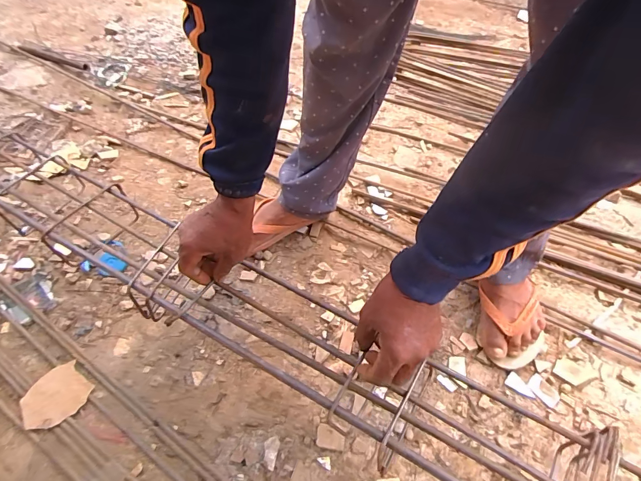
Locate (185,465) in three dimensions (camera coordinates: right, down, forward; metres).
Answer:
(-0.196, 0.326, 0.534)

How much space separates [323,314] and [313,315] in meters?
0.018

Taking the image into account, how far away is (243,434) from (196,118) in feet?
2.692

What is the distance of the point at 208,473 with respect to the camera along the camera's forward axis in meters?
0.525

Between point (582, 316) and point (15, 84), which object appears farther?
point (15, 84)

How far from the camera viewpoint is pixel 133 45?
1.314 m

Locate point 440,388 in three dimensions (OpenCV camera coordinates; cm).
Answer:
(19.6, 24.3, 60.4)

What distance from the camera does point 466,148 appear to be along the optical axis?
0.937 metres

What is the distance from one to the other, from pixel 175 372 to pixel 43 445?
0.201 metres

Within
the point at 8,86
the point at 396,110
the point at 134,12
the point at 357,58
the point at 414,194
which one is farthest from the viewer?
the point at 134,12

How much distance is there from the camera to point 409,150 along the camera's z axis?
0.933 meters

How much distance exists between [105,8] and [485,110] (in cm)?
156.6

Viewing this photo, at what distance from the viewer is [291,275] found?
2.428ft

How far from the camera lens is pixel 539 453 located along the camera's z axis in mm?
540

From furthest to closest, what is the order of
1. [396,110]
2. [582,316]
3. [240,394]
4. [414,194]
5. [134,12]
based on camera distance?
[134,12] > [396,110] > [414,194] > [582,316] > [240,394]

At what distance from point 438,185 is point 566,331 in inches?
15.30

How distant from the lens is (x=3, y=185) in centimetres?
90.6

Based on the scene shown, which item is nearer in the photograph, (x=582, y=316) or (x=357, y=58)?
(x=357, y=58)

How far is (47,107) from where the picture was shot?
1.093 m

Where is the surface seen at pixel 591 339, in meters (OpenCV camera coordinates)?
(0.467, 0.171, 0.636)

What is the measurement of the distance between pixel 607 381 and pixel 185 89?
124.1cm

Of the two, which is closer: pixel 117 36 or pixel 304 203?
pixel 304 203

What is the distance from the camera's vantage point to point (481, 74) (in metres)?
1.126
